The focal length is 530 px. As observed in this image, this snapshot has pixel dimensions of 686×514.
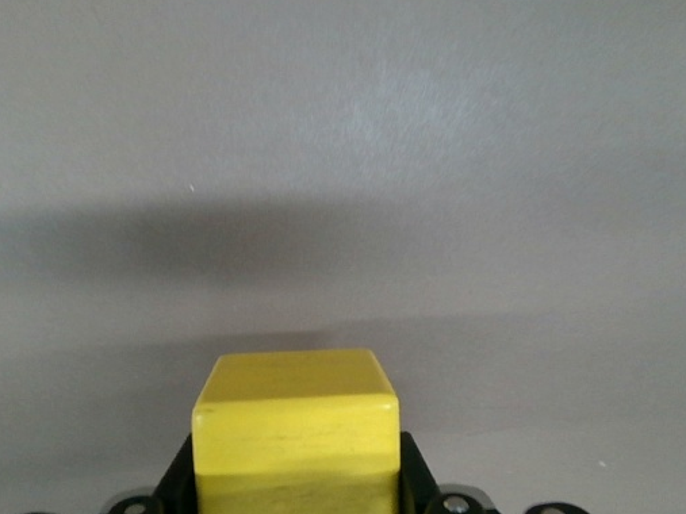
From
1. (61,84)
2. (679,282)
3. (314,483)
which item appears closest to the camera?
(314,483)

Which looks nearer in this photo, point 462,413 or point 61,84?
point 61,84

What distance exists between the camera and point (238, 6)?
19.1 centimetres

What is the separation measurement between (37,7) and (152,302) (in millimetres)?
114

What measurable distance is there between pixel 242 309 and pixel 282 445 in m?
0.09

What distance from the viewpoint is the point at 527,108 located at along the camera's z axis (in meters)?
0.20

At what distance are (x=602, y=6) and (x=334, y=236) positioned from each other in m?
0.14

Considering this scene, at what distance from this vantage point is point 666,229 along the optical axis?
21.7 cm

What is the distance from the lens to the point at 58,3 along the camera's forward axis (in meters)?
0.19

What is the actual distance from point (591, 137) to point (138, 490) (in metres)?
0.23

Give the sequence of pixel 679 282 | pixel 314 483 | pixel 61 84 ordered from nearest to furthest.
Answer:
1. pixel 314 483
2. pixel 61 84
3. pixel 679 282

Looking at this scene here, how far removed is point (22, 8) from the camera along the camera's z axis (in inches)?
7.32

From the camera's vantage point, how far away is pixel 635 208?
21.4cm

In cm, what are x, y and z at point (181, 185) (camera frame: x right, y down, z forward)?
(-6.1, -2.7, 19.9)

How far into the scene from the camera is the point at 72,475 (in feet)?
0.70

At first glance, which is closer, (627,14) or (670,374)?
(627,14)

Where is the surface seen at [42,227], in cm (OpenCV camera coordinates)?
(-11.5, -1.1, 19.8)

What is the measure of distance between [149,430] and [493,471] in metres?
0.15

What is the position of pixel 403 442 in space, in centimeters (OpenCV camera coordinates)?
(1.7, 5.2, 14.6)

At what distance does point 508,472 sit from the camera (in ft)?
0.75

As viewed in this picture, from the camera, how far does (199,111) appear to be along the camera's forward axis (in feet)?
0.64

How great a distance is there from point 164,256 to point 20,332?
0.07 meters

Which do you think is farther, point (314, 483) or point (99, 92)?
point (99, 92)
